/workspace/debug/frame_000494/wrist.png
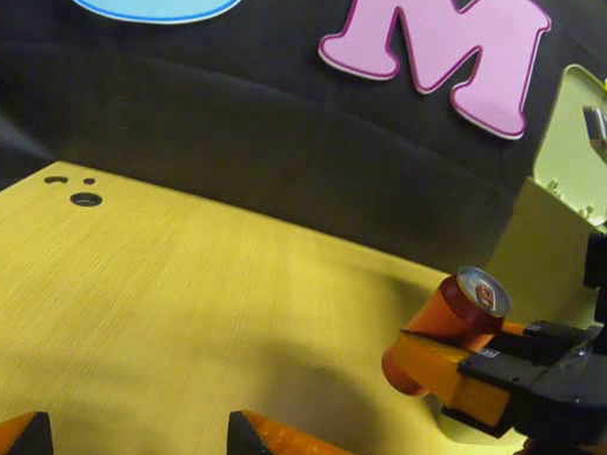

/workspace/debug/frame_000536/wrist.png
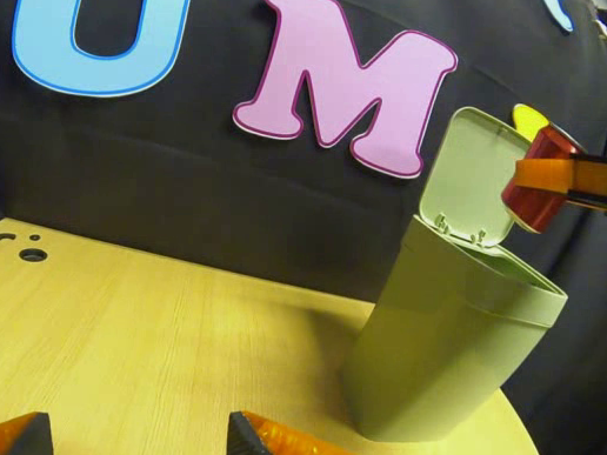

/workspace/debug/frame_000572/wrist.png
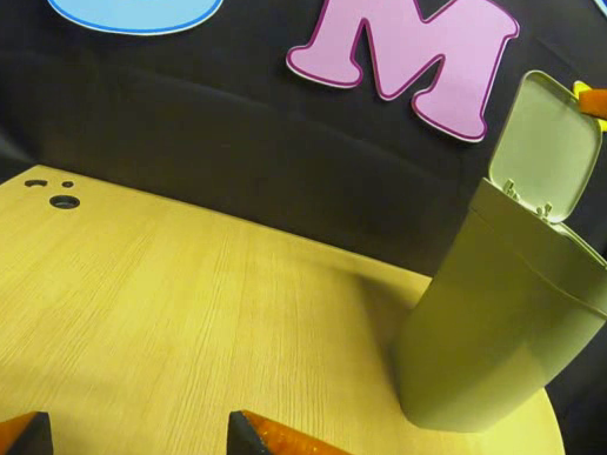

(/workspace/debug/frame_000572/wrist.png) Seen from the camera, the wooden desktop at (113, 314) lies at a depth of thirty-seven centimetres.
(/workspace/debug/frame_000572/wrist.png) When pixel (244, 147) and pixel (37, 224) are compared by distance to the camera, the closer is pixel (37, 224).
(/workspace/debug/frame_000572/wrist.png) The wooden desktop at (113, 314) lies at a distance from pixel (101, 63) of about forty-five centimetres.
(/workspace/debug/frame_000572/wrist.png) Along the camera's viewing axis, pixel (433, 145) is sixty-two centimetres out.
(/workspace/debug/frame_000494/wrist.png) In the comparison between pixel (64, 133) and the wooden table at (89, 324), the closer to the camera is the wooden table at (89, 324).
